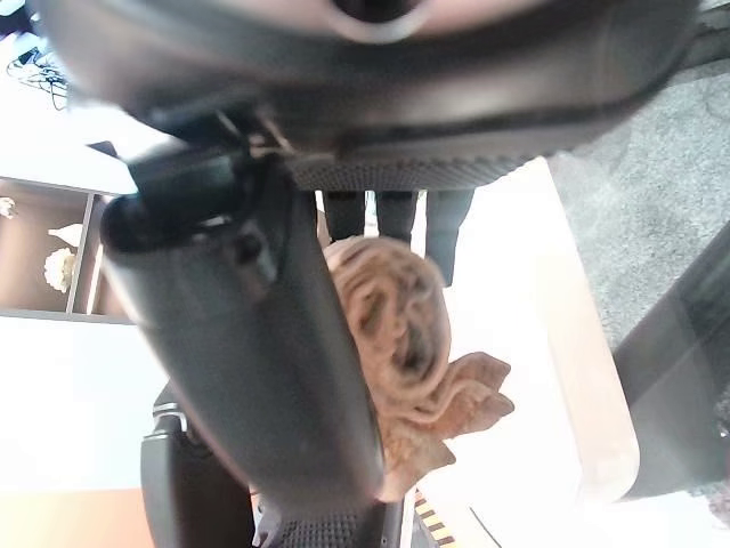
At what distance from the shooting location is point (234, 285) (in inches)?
2.46

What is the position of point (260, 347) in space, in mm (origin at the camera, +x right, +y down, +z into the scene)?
(-21, 13, 71)

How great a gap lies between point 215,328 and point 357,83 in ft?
0.16

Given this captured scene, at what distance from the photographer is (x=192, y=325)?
64 millimetres

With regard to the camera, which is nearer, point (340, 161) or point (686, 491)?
point (340, 161)

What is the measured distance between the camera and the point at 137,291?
0.06 metres

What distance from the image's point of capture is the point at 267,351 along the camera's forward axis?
7.1 centimetres

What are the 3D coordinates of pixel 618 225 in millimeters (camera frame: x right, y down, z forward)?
(467, -110, 629)

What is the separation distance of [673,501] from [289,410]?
27.7 cm

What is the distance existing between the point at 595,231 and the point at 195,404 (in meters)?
0.78

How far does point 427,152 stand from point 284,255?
3.2 centimetres

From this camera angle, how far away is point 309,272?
72mm

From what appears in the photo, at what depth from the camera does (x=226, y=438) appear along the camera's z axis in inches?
3.12

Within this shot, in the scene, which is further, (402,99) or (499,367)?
(499,367)

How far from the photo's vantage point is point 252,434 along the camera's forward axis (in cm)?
8.0

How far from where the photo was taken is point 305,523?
16.5cm

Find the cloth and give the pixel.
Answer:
(399, 332)
